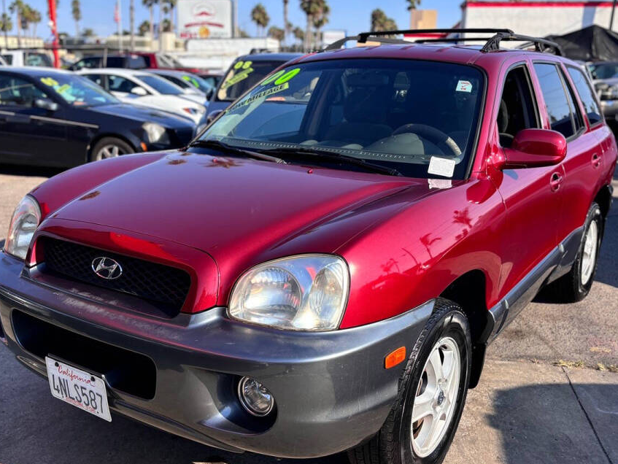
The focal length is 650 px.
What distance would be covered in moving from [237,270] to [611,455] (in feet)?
6.37

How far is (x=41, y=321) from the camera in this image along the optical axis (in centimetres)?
250

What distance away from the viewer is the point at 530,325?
172 inches

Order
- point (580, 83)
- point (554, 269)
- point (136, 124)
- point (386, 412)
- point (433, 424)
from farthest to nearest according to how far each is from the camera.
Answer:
point (136, 124)
point (580, 83)
point (554, 269)
point (433, 424)
point (386, 412)

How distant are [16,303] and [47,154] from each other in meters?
6.65

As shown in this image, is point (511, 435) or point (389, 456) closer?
point (389, 456)

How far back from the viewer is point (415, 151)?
9.92 ft

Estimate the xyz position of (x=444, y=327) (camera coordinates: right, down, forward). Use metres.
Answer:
(0.51, 0.36, 2.44)

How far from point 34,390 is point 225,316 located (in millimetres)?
1679

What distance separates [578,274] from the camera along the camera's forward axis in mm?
4602

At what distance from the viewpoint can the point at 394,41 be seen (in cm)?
419

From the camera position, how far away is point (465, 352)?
273 cm

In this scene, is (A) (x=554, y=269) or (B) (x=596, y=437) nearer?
(B) (x=596, y=437)

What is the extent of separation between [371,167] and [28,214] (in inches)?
60.5

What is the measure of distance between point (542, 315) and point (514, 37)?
195 centimetres

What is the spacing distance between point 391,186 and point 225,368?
1116mm

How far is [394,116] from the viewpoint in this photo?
324 centimetres

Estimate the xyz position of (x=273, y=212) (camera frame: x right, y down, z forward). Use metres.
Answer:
(-0.13, -0.07, 2.41)

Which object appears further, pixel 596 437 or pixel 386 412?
pixel 596 437

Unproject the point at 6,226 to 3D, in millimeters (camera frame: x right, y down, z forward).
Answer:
(-2855, -52, 6083)

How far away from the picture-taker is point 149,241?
7.38 ft

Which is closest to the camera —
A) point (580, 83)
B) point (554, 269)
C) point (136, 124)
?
point (554, 269)

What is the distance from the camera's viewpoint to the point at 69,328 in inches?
88.7
